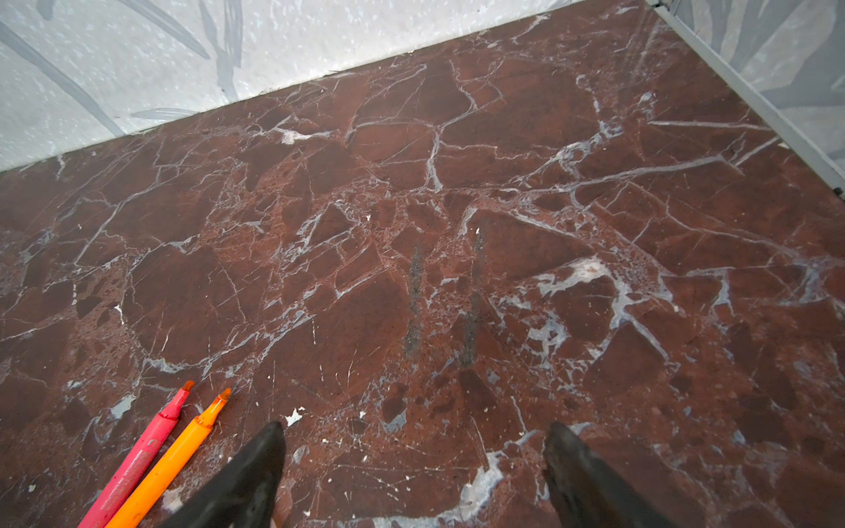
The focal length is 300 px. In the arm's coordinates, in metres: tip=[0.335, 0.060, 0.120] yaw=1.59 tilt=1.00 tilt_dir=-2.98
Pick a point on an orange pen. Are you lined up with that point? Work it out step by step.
Orange pen: at (154, 485)
Going straight down, the gripper lands at: (446, 441)
Offset right in the image ≈ -0.200 m
Offset up in the image ≈ -0.023 m
Image right, in the arm's axes = (cos(yaw), sin(yaw)) = (cos(1.59), sin(1.59)) = (-0.019, 1.000)
Image up, in the arm's axes = (-sin(yaw), cos(yaw)) = (-1.000, -0.019)
Move = offset right · image right + offset up · image up = -0.200 · (-0.019, 1.000) + (-0.023) · (-1.000, -0.019) = (0.027, -0.200) m
Goal = tip + move = (0.335, 0.060) + (0.027, -0.200) = (0.362, -0.140) m
Distance to move = √(0.027² + (-0.200)²) = 0.202 m
Lined up (within 0.02 m)? 0.202 ≥ 0.02, so no
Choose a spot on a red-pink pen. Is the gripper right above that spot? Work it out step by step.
Red-pink pen: at (110, 501)
Going straight down, the gripper lands at: (446, 441)
Offset right in the image ≈ -0.232 m
Offset up in the image ≈ -0.032 m
Image right, in the arm's axes = (cos(yaw), sin(yaw)) = (cos(1.59), sin(1.59)) = (-0.019, 1.000)
Image up, in the arm's axes = (-sin(yaw), cos(yaw)) = (-1.000, -0.019)
Move = offset right · image right + offset up · image up = -0.232 · (-0.019, 1.000) + (-0.032) · (-1.000, -0.019) = (0.036, -0.231) m
Goal = tip + move = (0.335, 0.060) + (0.036, -0.231) = (0.371, -0.171) m
Distance to move = √(0.036² + (-0.231)²) = 0.234 m
Lined up (within 0.02 m)? 0.234 ≥ 0.02, so no
